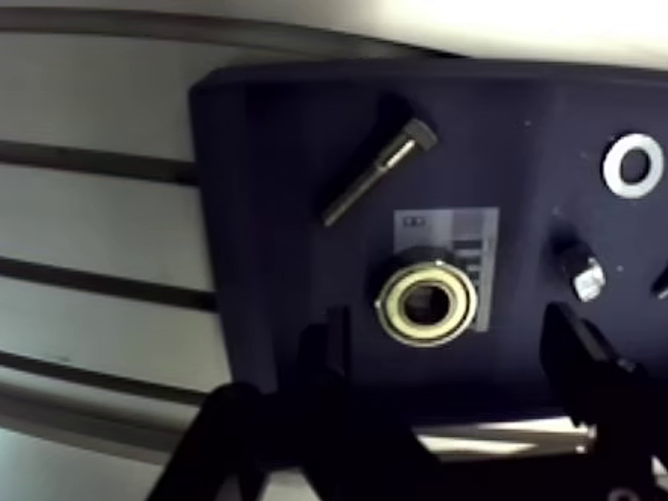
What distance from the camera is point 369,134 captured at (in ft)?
0.595

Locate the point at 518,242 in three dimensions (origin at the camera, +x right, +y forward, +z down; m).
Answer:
(0.064, 0.197, -0.003)

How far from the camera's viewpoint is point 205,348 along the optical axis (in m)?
0.228

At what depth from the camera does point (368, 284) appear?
20.4 centimetres

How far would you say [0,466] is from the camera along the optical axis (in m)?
0.250

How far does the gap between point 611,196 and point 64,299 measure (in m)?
0.213

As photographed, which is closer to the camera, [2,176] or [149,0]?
[149,0]

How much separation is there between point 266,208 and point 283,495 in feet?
0.470

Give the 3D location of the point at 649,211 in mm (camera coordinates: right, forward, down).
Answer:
(115, 190, -15)

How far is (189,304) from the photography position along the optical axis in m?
0.221

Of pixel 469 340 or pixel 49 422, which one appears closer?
pixel 469 340

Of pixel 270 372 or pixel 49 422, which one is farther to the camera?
pixel 49 422

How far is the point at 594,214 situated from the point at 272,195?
11.2cm

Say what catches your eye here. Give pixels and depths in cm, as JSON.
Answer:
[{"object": "dark tray", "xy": [270, 140], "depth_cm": 18.2}, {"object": "nut", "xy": [583, 274], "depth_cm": 18.2}, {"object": "bearing", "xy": [428, 307], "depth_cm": 20.4}, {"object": "washer", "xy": [635, 166], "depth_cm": 18.2}, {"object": "bolt", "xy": [377, 169], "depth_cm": 17.4}]

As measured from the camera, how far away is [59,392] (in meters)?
0.244

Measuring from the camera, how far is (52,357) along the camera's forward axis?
0.232m

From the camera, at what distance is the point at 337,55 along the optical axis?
0.180 metres
